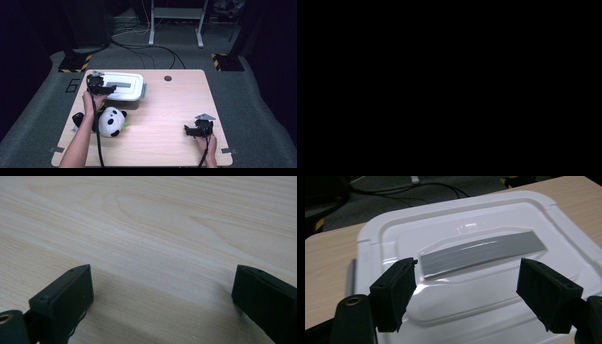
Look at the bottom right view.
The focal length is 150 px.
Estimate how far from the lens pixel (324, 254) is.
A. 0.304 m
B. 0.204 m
A

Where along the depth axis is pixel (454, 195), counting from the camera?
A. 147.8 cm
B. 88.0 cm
A

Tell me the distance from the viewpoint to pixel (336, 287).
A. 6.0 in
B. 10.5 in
B

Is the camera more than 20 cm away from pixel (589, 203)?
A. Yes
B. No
A

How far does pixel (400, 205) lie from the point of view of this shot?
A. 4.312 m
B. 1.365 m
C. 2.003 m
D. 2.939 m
B

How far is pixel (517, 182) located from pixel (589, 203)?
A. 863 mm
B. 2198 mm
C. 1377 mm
C

